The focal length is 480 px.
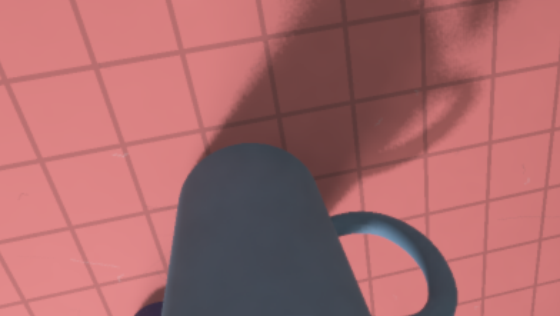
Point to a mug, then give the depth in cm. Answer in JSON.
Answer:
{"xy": [277, 278], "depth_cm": 12.5}

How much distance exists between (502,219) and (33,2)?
0.778ft

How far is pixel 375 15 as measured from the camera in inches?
7.88

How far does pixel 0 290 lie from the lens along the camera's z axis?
0.756 ft

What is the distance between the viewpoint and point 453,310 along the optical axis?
0.148 meters

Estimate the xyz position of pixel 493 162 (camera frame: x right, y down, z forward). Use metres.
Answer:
(0.109, 0.002, 0.235)

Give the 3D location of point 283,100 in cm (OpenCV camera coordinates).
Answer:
(0.2, -2.4, 21.0)

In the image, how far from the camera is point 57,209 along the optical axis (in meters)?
0.218

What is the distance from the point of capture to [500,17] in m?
0.206

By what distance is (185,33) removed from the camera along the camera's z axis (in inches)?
7.68

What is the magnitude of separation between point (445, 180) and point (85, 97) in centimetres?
16.9

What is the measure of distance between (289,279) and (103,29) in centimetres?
12.5

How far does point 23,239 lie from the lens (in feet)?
0.727

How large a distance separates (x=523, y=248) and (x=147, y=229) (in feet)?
0.668

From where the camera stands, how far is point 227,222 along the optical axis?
0.155 meters
